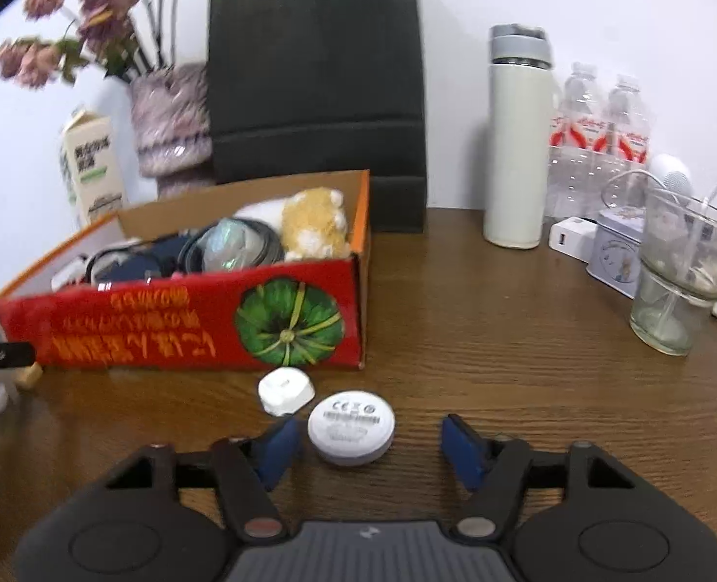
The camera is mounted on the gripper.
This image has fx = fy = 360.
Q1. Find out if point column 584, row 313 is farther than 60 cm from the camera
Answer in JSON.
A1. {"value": false}

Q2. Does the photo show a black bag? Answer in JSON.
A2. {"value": true}

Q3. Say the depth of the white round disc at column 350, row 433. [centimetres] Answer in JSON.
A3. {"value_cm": 16}

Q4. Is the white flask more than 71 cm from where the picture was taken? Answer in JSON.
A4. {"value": false}

